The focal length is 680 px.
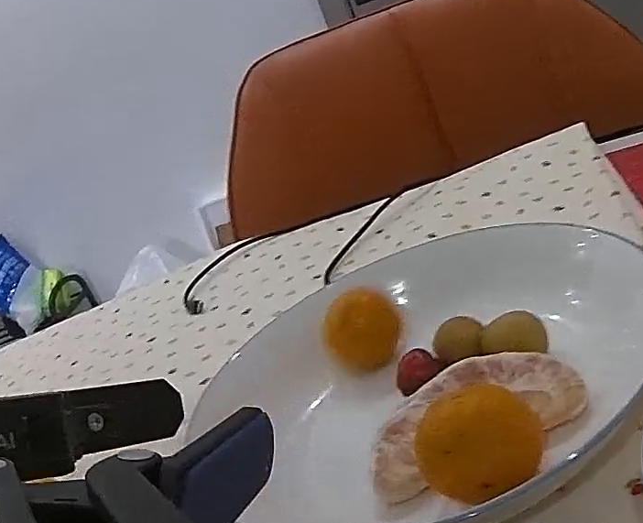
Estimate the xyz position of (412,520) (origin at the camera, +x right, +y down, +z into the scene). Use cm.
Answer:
(2.9, 8.9, 22.3)

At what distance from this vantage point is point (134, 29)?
1.751m

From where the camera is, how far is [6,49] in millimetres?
1826

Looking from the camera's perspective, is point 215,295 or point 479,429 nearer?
point 479,429

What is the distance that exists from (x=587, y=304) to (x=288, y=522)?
155 millimetres

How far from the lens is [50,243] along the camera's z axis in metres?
2.041

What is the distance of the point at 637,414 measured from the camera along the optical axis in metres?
0.221

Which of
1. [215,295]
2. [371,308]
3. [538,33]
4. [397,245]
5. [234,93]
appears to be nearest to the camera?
[371,308]

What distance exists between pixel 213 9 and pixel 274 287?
4.577 ft

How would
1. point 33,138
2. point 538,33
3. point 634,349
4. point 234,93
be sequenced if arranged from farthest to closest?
point 33,138
point 234,93
point 538,33
point 634,349

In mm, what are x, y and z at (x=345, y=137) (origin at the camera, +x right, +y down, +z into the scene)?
(23, -126, 693)

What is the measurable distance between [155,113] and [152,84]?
0.079 m

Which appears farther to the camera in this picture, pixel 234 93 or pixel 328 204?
pixel 234 93

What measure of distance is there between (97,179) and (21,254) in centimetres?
40.5

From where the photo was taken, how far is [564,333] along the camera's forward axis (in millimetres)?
282

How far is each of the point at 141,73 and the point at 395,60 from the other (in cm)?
126.2

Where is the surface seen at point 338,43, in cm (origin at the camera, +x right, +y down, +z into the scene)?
(1.3, -23.7, 72.3)

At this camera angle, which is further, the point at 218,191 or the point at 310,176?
the point at 218,191

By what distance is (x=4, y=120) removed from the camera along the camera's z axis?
1912 millimetres

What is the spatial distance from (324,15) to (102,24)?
0.631 meters

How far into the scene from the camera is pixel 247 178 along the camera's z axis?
664 mm

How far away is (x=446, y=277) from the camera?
13.54 inches

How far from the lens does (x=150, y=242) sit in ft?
6.499
